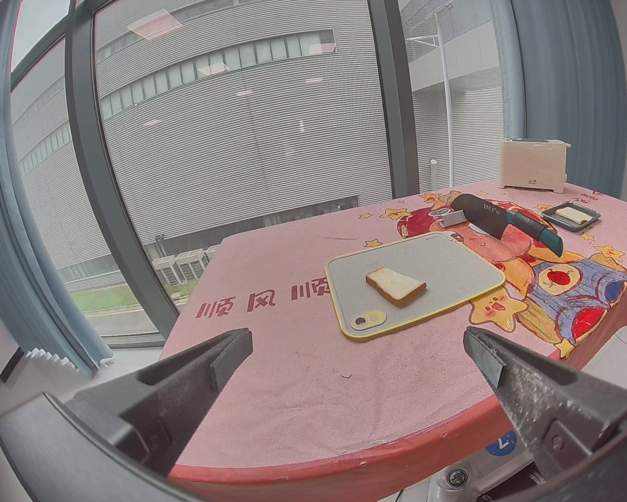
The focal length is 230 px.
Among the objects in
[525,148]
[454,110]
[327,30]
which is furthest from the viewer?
[454,110]

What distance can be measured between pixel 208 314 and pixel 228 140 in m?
0.801

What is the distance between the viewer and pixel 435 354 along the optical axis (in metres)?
0.220

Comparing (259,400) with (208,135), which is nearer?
(259,400)

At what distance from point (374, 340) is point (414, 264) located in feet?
0.545

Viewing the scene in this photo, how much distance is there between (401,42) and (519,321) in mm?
1041

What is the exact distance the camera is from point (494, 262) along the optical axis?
0.312 metres

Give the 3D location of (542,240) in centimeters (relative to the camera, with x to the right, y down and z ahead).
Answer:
(36.0, -0.4, 25.6)

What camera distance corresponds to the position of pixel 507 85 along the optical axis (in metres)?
0.691

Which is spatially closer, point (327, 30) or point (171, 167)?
point (327, 30)

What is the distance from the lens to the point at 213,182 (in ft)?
3.226

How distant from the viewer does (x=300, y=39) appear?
715mm

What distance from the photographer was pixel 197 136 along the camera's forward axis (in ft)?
2.896

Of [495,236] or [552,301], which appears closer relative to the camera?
[552,301]

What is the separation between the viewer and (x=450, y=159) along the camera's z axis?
957 millimetres

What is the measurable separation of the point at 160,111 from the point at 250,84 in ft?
1.390

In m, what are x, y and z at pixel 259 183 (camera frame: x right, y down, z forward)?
(-0.247, -0.297, 1.002)

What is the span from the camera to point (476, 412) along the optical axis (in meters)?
0.152

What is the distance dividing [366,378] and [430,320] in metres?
0.109

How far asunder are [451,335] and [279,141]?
3.099ft

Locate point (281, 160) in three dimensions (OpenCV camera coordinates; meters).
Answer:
(-0.146, -0.394, 0.960)

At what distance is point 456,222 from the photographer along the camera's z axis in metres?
0.454

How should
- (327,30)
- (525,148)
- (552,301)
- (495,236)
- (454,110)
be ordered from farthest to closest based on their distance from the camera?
(454,110) → (327,30) → (525,148) → (495,236) → (552,301)
